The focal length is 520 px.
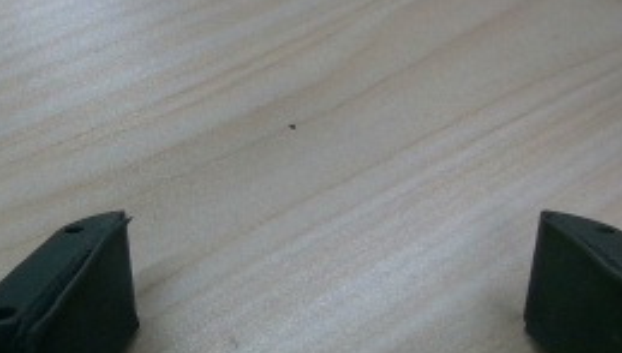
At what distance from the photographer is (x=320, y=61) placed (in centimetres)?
14.1

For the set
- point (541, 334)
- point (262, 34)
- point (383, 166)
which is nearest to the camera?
point (541, 334)

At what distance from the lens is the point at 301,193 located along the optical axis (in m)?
0.119

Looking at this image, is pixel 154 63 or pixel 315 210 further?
pixel 154 63

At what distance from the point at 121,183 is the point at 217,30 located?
53 mm

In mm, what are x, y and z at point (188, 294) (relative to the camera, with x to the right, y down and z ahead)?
(-25, 24, 105)

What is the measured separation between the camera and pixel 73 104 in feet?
0.427

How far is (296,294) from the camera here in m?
0.106

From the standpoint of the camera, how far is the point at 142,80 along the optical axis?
135 mm

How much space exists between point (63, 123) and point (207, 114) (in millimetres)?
36

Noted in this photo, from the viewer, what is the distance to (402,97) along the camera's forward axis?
13.5 centimetres

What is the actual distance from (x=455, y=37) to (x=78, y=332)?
12.2cm

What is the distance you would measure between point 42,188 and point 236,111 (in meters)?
0.049

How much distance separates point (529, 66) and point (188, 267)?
103 millimetres

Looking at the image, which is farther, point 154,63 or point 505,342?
point 154,63

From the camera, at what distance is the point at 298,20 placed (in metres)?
0.149

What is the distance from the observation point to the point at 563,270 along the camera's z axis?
0.267 ft

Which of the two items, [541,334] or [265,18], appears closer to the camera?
[541,334]

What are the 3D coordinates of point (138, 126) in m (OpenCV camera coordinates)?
(-0.043, -0.012, 0.127)

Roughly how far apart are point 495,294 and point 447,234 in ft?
0.052

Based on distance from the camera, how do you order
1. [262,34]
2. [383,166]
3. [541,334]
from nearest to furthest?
1. [541,334]
2. [383,166]
3. [262,34]

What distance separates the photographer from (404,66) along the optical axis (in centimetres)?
14.1

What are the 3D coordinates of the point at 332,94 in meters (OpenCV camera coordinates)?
(0.005, -0.021, 0.135)
